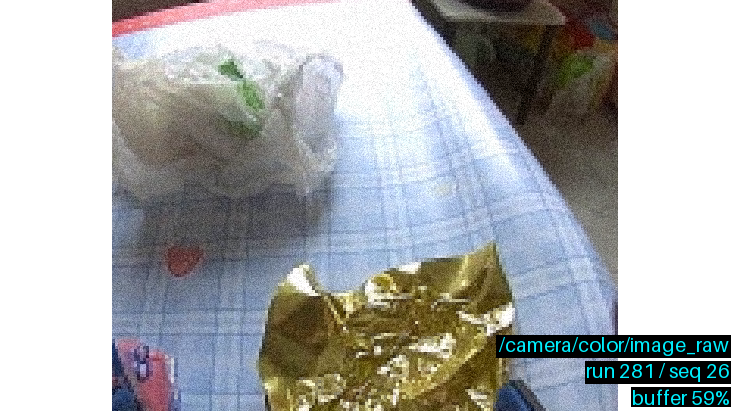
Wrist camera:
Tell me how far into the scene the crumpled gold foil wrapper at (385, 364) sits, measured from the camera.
I'd say 21.7cm.
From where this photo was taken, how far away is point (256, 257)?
It's roughly 27.1cm from the lens.
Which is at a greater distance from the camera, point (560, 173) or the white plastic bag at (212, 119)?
The farther one is point (560, 173).
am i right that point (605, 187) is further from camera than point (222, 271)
Yes.
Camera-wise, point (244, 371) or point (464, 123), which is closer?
It's point (244, 371).
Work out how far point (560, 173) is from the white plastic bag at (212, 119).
They're about 128.1cm apart.
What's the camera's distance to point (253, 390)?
Point (253, 390) sits about 21.8cm away.
